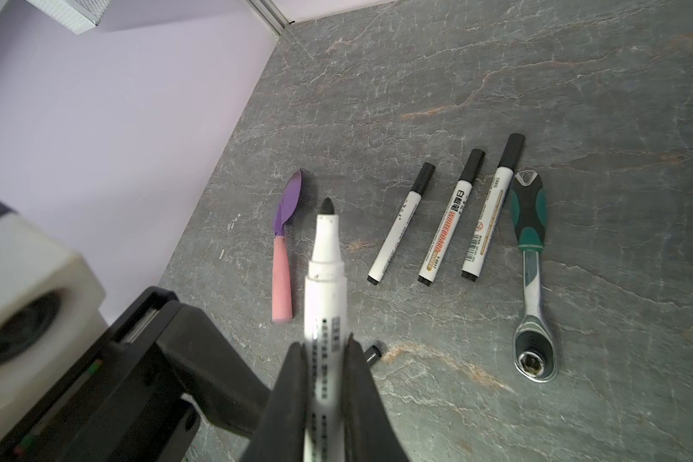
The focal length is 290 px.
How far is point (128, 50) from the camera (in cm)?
51.4
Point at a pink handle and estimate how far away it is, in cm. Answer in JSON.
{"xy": [281, 280], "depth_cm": 37.3}
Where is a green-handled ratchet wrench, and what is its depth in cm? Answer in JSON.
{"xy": [535, 360], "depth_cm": 19.9}
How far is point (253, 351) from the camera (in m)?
0.388
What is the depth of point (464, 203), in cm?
28.6
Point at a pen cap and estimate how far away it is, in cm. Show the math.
Location: (428, 168)
Endpoints: (416, 192), (430, 163)
Span in the image = √((430 - 416)² + (192 - 163)²) = 32 px
Real span ≈ 3.4 cm
Distance from the camera = focal length · real span / span in the image = 290 · 3.4 / 32 = 30.8 cm
